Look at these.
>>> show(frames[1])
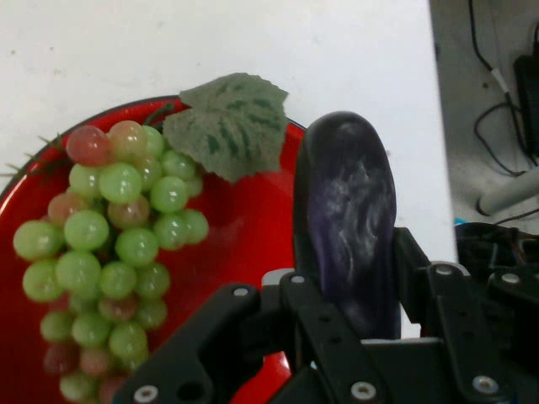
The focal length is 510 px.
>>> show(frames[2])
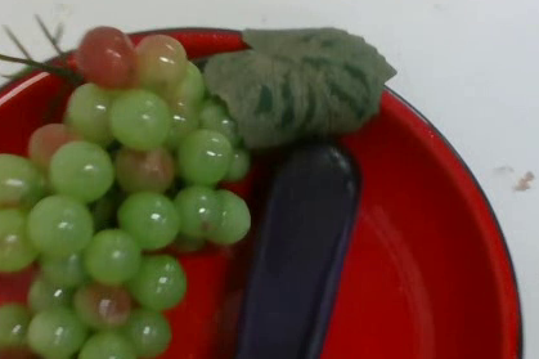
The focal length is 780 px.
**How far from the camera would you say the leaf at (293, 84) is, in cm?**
~30.6 cm

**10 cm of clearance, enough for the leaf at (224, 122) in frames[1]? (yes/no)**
Yes

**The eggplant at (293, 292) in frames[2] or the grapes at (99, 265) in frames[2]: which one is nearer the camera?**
The grapes

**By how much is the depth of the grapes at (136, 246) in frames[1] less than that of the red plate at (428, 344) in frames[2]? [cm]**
6.6 cm

